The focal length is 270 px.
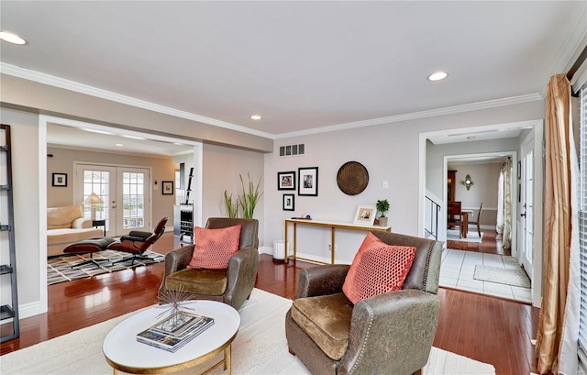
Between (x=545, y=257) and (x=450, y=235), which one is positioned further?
(x=450, y=235)

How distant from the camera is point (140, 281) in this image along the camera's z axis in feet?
12.2

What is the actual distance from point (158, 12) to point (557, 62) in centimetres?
304

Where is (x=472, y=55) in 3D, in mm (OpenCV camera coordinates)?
(1426, -1050, 2141)

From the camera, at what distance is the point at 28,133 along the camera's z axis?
269 centimetres

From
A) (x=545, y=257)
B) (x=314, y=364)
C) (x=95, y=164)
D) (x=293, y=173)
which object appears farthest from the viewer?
(x=95, y=164)

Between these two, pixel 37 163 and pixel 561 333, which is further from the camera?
pixel 37 163

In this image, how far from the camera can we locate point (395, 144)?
3.94 metres

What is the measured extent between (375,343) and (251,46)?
213cm

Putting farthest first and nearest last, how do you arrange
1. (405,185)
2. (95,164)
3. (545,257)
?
(95,164) > (405,185) > (545,257)

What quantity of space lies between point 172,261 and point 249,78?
200cm

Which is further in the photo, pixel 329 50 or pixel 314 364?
pixel 329 50

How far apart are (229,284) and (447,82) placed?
2.88 m

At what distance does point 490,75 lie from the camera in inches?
98.6

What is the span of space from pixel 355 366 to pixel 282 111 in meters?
3.05

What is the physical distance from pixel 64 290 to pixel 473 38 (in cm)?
501

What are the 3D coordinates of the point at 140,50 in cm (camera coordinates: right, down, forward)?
(-118, -106, 209)

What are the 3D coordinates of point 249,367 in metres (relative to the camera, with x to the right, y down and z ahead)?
(-0.31, 1.29, 1.93)

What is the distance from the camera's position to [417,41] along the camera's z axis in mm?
1945

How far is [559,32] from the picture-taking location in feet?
5.98

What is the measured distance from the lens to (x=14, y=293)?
2396mm

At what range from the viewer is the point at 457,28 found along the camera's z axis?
179cm

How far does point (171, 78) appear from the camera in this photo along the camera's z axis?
2600mm
